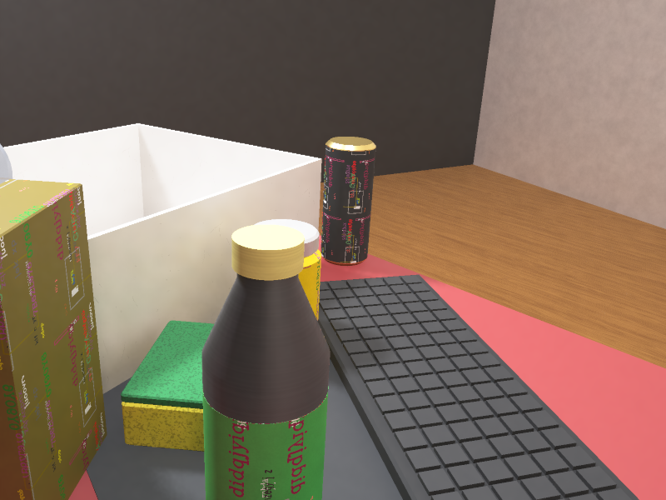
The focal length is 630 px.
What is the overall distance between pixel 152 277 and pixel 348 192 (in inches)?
10.05

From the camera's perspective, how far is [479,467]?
14.82 inches

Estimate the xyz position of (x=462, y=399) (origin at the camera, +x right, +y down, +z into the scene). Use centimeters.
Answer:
(9.0, 10.4, 44.1)

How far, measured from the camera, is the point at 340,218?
67.2 centimetres

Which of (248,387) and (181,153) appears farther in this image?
(181,153)

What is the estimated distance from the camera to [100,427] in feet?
1.308

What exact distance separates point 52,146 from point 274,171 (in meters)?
0.234

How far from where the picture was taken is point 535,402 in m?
0.442

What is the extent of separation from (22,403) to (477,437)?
26.5 cm

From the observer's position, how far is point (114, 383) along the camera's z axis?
461 mm

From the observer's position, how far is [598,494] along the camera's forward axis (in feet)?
1.184

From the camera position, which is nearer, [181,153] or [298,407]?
[298,407]

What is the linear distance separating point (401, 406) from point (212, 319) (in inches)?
7.74

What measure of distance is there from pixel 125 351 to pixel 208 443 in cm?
20.6

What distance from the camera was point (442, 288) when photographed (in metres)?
0.654

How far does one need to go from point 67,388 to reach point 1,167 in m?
0.199

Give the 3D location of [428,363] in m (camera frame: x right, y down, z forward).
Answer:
(0.073, 0.088, 0.487)

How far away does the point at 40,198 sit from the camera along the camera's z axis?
12.59 inches

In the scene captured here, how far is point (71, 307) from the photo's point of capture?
34.5 centimetres

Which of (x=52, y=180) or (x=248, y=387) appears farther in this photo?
(x=52, y=180)

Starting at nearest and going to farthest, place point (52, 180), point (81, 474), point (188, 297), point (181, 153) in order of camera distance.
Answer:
1. point (81, 474)
2. point (188, 297)
3. point (52, 180)
4. point (181, 153)

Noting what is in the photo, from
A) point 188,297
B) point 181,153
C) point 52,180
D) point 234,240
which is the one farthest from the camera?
point 181,153

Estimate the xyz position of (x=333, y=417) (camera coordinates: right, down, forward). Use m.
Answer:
(0.000, 0.117, 0.441)
